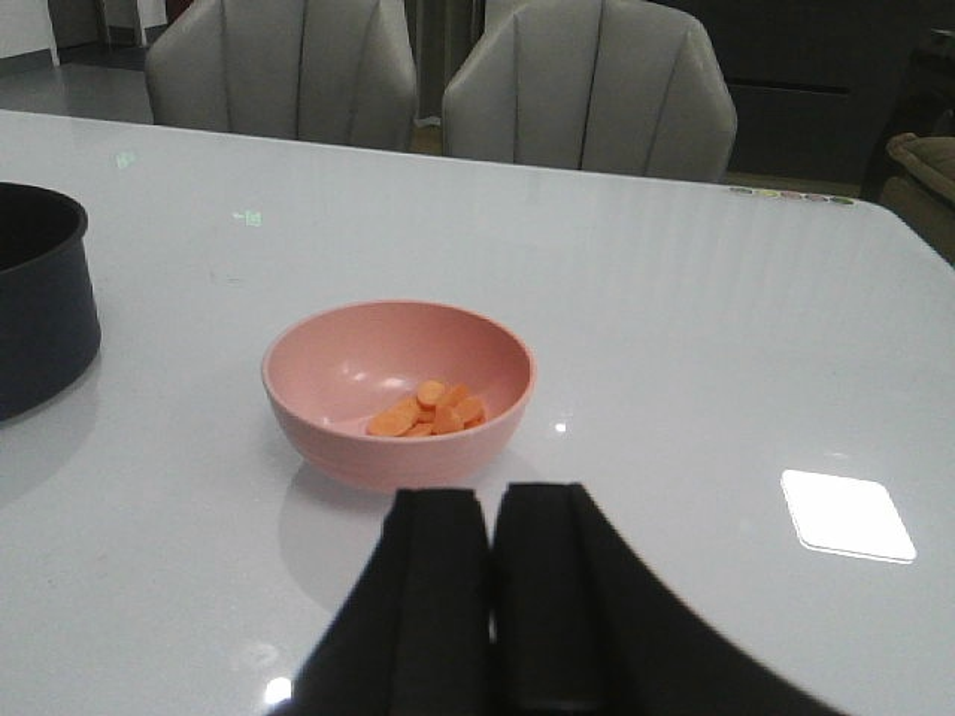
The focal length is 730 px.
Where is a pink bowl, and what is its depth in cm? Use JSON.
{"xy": [349, 361], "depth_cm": 41.2}
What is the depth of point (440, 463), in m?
0.323
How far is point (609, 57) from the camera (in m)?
1.224
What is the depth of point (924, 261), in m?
0.687
